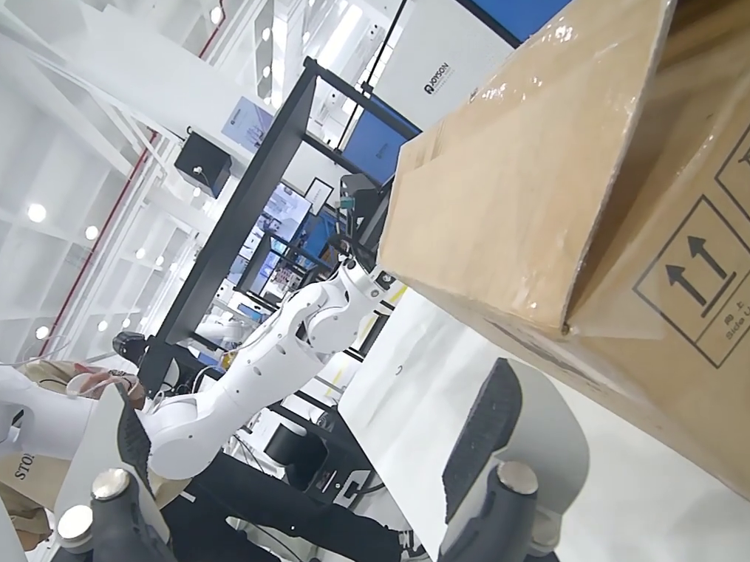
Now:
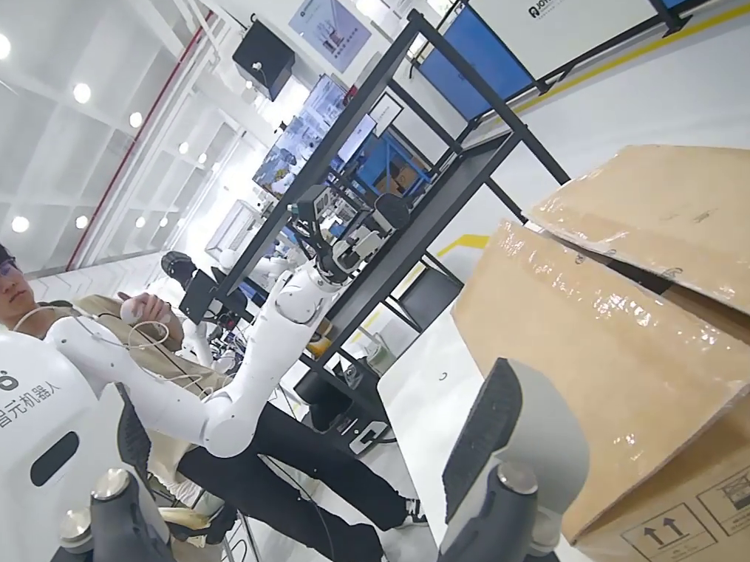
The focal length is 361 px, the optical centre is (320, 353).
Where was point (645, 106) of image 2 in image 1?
hidden
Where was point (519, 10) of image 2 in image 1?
[416, 90]
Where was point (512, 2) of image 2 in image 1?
[409, 84]
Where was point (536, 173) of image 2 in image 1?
hidden
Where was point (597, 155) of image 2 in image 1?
hidden
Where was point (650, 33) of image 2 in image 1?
hidden
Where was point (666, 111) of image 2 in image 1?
hidden
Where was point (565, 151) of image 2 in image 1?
hidden
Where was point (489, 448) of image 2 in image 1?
on the gripper
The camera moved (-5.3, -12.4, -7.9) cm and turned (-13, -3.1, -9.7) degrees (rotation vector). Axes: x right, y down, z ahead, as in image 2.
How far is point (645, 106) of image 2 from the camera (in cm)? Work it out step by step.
Same point in image 1: hidden, so can't triangulate
Estimated depth ≈ 166.9 cm
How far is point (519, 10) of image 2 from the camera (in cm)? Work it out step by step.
Same point in image 1: (416, 90)
Lens distortion: too large to triangulate
Estimated depth ≈ 253.1 cm
